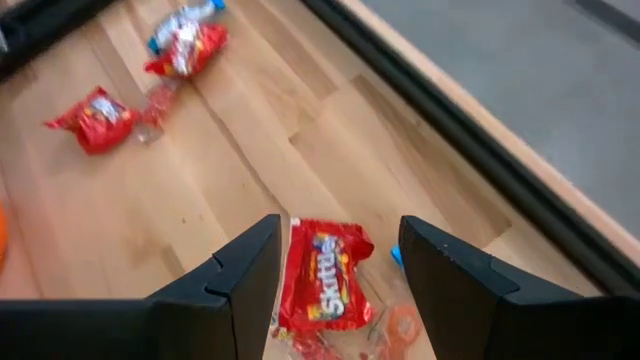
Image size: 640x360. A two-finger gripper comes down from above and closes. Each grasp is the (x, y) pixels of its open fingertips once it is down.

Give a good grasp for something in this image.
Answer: [[62, 151], [129, 91]]

